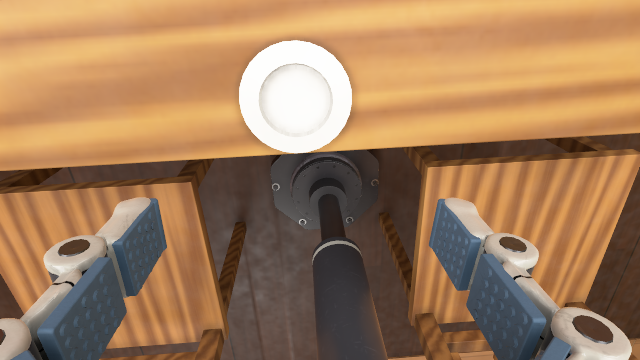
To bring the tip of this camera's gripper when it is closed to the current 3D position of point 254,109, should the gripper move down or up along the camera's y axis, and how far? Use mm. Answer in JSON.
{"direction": "up", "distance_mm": 81}

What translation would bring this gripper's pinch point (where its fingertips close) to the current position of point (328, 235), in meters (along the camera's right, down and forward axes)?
(0.028, 0.120, 0.716)

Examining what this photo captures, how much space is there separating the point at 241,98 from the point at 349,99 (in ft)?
0.33

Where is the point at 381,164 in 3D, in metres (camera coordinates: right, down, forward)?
(0.210, -0.053, 1.189)

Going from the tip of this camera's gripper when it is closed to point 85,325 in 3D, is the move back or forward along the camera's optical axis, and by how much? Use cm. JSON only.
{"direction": "back", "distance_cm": 5.1}

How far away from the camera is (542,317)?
0.08 meters

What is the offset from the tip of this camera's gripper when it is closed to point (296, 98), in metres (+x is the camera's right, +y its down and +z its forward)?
(-0.014, -0.092, 0.184)

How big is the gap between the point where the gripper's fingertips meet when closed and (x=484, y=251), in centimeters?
6.6

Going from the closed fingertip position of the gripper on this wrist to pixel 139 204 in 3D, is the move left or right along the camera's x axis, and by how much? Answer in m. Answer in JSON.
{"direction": "left", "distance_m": 0.056}

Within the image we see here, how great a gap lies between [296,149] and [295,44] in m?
0.10

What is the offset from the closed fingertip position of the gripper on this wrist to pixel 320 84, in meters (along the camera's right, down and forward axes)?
(0.008, -0.104, 0.180)

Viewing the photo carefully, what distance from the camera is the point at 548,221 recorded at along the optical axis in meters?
0.76

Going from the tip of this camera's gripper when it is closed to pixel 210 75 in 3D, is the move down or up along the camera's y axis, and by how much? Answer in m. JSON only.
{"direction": "up", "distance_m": 0.110}

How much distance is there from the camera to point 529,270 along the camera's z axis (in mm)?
105

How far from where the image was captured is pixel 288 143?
0.34 m

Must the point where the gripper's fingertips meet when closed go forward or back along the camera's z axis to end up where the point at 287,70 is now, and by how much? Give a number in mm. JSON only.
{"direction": "forward", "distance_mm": 172}

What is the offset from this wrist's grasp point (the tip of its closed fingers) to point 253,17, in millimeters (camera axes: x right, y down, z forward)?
(-48, -153, 154)

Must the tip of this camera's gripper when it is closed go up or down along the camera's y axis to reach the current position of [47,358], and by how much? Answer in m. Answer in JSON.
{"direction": "down", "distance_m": 0.028}

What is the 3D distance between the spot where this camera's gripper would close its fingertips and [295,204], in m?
0.98

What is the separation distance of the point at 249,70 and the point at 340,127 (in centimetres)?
9.8
